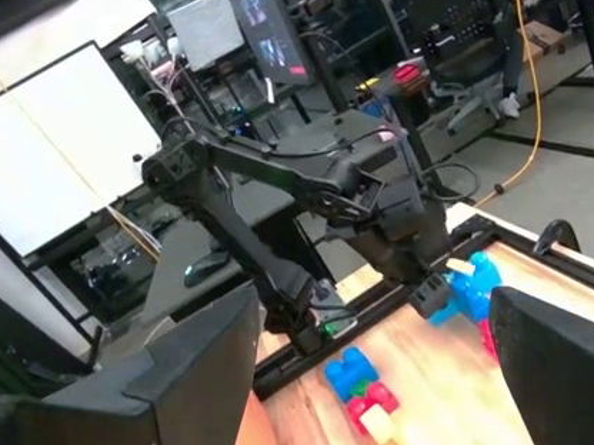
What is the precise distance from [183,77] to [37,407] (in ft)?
11.700

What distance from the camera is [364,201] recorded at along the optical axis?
56.2cm

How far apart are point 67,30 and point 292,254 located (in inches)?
111.82

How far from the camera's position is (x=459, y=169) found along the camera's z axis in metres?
3.148

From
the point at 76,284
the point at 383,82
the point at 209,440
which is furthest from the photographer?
the point at 76,284

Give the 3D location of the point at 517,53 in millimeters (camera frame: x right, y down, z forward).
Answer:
(1510, -1159, 3042)

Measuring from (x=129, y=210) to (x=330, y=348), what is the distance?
275.0 centimetres

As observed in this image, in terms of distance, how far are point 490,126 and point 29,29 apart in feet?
10.619

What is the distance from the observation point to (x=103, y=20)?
3.210 meters

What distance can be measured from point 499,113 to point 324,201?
126.88 inches

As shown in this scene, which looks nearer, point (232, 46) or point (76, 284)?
point (232, 46)

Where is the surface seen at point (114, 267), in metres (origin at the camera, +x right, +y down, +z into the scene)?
(-1.353, 0.337, 3.583)

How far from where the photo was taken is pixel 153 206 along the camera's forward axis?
3.389 m

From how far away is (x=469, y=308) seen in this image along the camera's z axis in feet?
2.118

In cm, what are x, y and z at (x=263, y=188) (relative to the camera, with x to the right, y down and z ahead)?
(-8.7, -9.1, 126.7)

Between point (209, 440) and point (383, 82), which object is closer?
point (209, 440)

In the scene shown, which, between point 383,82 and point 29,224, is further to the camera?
point 29,224

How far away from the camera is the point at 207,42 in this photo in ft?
10.300

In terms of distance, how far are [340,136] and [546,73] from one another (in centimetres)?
325.4

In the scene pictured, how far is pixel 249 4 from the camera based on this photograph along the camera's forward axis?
1220 mm

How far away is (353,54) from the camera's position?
369.4 centimetres

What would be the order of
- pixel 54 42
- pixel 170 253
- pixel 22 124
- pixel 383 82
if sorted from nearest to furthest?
pixel 170 253, pixel 383 82, pixel 22 124, pixel 54 42

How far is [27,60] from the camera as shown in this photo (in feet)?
10.249
